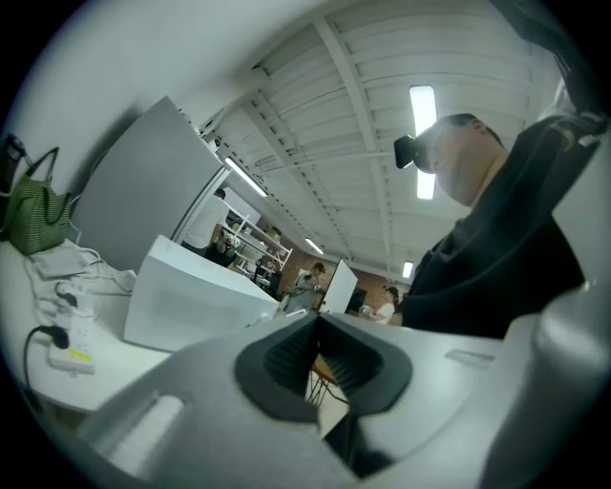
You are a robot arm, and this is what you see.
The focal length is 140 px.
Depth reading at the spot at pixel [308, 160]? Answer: 2.2 m
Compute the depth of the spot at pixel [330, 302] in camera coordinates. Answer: 2.0 m
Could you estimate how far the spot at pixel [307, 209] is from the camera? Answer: 3.6 m
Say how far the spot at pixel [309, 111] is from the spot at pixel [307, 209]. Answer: 2.3 m
